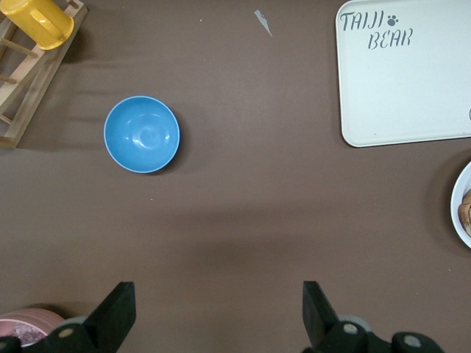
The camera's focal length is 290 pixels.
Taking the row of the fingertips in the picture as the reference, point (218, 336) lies below it.
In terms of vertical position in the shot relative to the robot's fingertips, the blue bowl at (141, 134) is further up.
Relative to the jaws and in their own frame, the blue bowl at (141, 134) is 17 centimeters to the left, 11 centimeters up and 38 centimeters forward.
